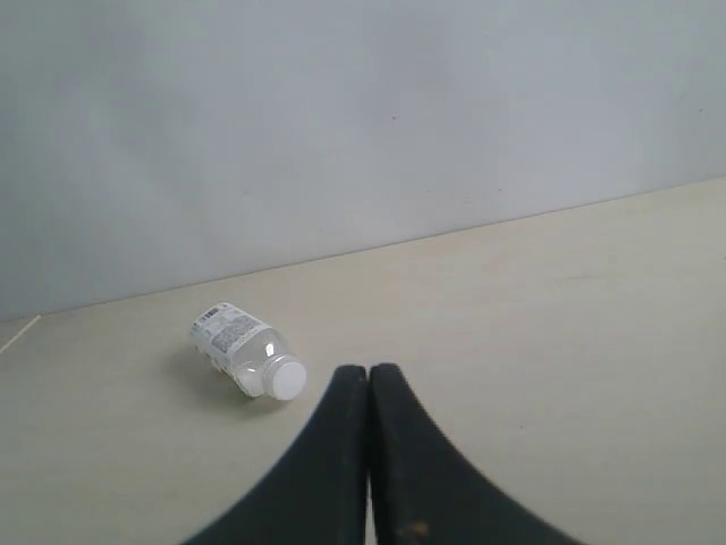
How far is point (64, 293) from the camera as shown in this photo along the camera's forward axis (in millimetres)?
965

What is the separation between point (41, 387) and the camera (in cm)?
77.3

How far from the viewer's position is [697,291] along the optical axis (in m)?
0.485

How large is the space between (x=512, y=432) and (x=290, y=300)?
0.368 meters

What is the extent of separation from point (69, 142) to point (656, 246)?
737 mm

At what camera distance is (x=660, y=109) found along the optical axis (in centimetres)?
58.4

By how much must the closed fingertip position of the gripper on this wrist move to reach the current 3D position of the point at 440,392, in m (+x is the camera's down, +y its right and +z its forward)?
(0.090, 0.069, 0.374)

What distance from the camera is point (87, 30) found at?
67.1cm

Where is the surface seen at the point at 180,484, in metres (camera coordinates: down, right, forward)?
(0.212, -0.165, 0.516)

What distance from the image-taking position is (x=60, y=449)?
2.076ft

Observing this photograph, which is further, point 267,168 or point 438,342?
point 267,168

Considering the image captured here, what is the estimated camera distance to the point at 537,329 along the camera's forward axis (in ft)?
1.687

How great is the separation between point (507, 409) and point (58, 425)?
53.6 centimetres

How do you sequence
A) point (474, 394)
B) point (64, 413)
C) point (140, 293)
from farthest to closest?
point (140, 293), point (64, 413), point (474, 394)

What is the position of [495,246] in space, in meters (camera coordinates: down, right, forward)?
(-0.006, 0.158, 0.659)

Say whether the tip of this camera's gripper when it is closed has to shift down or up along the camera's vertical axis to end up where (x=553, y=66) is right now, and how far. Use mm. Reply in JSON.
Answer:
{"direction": "up", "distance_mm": 225}

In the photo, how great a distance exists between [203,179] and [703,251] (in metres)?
0.591

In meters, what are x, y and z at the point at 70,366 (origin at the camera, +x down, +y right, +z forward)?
(0.161, -0.410, 0.798)

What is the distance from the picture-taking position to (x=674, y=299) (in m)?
0.485

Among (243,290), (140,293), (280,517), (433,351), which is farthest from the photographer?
(140,293)

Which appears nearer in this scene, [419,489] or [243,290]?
[419,489]

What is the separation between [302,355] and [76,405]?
0.309 metres

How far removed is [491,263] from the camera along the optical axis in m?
0.630

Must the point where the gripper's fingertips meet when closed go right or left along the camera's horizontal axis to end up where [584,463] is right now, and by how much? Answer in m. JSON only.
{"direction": "right", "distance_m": 0.153}

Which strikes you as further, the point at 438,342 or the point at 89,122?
the point at 89,122

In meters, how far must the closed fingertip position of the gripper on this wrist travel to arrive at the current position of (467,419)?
0.363

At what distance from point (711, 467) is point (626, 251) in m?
0.252
